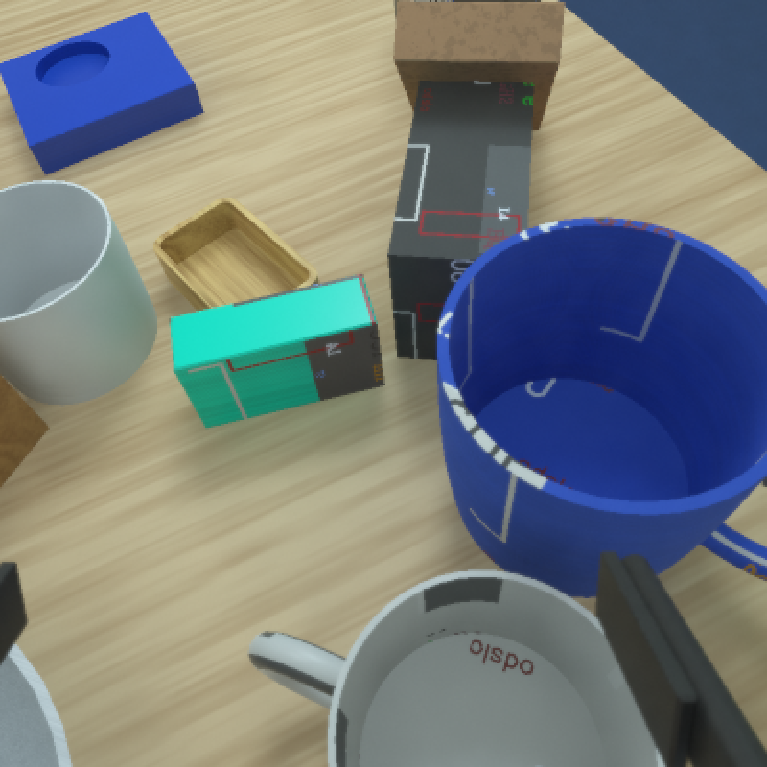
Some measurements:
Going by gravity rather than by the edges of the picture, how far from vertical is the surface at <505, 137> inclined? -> 90°
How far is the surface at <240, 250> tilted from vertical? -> 89°
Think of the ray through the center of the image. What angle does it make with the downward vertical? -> 32°
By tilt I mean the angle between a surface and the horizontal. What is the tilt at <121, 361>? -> 87°
